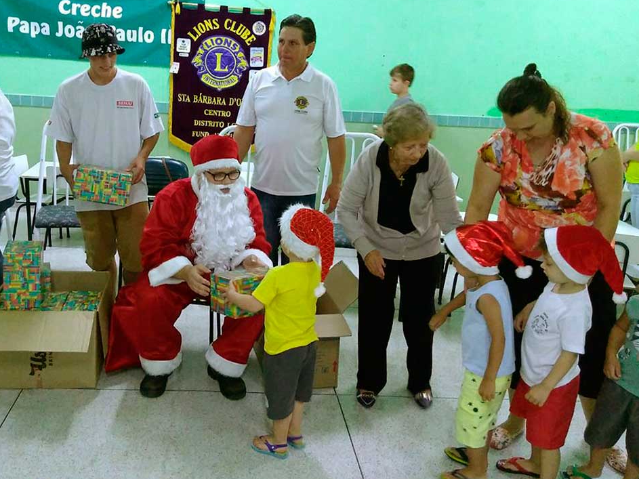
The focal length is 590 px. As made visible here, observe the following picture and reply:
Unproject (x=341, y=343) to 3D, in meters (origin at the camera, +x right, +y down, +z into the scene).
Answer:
(0.13, 0.60, 3.42)

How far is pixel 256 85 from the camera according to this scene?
3188 mm

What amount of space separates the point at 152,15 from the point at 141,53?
33 cm

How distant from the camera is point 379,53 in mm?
5254

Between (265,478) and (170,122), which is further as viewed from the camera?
(170,122)

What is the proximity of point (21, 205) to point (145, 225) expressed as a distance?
1.99 m

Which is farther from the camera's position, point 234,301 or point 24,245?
point 24,245

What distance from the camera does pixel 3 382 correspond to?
104 inches

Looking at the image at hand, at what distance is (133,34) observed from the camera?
507 centimetres

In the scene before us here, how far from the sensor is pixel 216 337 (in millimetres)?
3400

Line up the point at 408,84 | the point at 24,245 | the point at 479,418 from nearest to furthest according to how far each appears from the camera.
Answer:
the point at 479,418
the point at 24,245
the point at 408,84

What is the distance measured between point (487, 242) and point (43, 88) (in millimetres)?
4508

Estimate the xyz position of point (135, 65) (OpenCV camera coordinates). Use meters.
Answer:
(-1.60, -1.51, 5.16)

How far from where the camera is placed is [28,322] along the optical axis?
256cm

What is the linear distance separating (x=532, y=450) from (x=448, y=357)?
3.19 ft

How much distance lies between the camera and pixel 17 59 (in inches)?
198

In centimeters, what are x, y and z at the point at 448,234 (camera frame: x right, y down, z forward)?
(44, -2, 204)

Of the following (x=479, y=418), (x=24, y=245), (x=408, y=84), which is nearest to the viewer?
(x=479, y=418)

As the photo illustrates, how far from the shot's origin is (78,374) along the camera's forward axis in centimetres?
268

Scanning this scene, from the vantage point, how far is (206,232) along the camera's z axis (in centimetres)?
274

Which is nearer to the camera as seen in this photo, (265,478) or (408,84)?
(265,478)

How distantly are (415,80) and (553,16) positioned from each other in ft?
4.41

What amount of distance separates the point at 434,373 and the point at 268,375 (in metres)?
1.22
